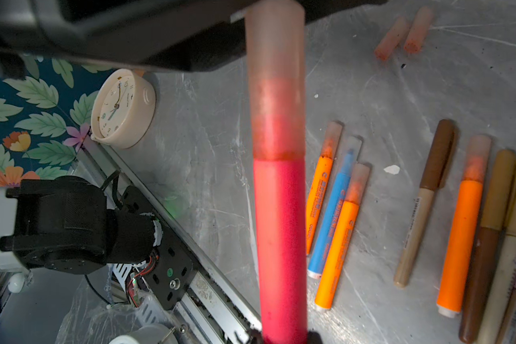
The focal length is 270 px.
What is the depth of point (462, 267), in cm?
20.0
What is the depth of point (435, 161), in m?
0.224
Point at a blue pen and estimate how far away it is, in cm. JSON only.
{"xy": [325, 233], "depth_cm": 25.6}
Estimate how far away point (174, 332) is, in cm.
32.8
